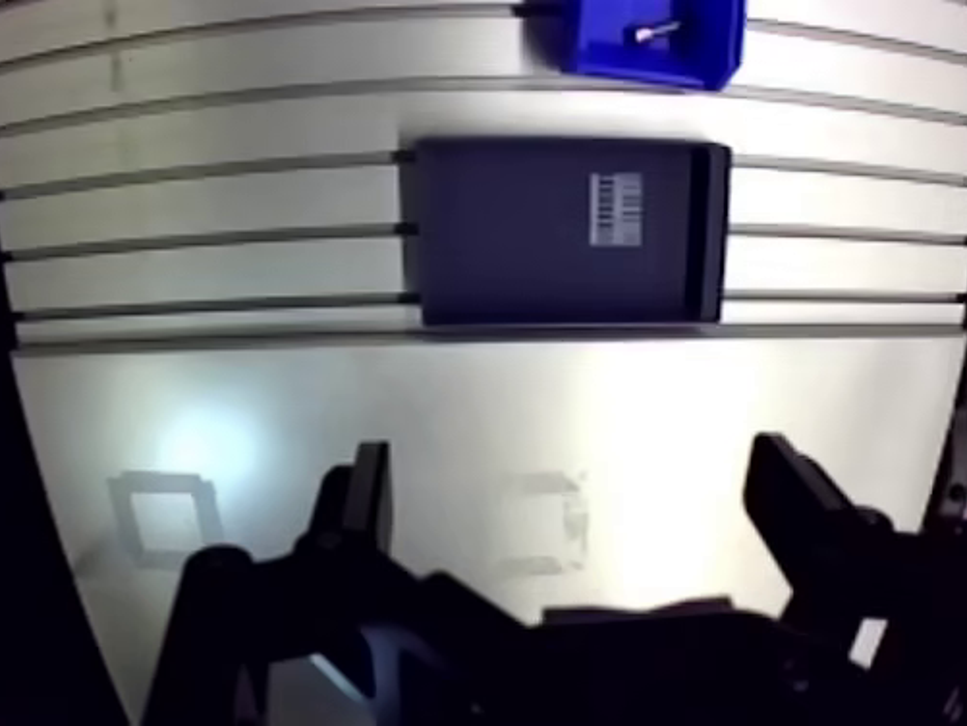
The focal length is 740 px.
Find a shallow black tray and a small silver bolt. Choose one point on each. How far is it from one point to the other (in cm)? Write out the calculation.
Shallow black tray: at (497, 251), depth ≈ 50.3 cm
Small silver bolt: at (651, 35), depth ≈ 44.2 cm
Gap in the image plane ≈ 17.4 cm
Depth gap = 50.3 - 44.2 = 6.1 cm
Distance = sqrt(gap in the image plane^2 + depth gap^2) = sqrt(17.4^2 + 6.1^2) = 18.4 cm
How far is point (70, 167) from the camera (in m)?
0.486
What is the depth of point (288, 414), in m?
0.542
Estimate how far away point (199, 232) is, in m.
0.506
